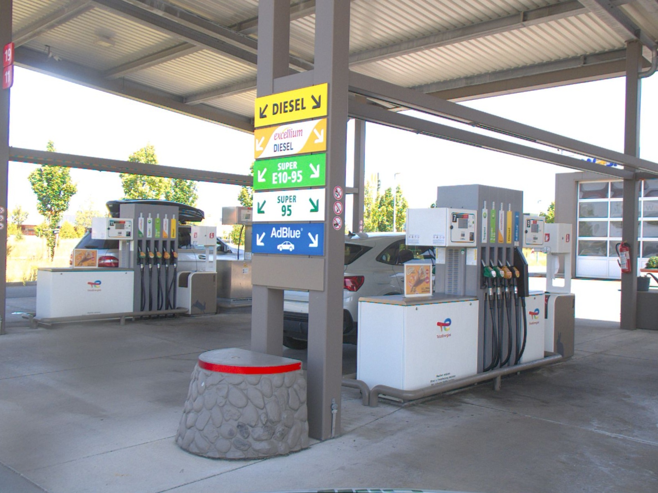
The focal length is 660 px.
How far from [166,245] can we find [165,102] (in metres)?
7.26

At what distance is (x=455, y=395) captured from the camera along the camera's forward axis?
6.39 m

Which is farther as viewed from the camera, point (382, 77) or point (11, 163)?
point (11, 163)

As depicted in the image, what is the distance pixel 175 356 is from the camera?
8.48 metres

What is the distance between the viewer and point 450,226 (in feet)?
21.1

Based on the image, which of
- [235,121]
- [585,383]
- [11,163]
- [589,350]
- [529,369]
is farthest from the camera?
[235,121]

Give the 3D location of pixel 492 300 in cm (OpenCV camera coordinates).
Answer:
(170, 54, 690)

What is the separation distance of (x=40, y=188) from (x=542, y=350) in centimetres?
2811

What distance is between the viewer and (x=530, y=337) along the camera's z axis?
7387mm

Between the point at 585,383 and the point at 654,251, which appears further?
the point at 654,251

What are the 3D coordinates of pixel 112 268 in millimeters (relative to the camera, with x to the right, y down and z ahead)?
(-3722, 355, 11473)

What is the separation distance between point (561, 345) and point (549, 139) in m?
3.04

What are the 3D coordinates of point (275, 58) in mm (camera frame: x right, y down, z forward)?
(-437, -1461, 5422)

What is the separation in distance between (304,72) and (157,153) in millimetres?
24451

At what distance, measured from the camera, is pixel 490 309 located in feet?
22.7

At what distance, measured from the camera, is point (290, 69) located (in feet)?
17.4

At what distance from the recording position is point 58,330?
10.5 meters

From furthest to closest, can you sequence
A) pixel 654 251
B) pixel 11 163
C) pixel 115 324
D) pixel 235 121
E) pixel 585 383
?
1. pixel 654 251
2. pixel 235 121
3. pixel 115 324
4. pixel 11 163
5. pixel 585 383

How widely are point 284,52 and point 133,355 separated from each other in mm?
4632

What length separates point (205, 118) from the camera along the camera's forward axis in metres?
19.3

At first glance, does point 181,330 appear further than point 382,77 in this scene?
Yes

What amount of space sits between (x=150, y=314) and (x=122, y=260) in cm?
110

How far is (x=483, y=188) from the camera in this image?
6.80 metres
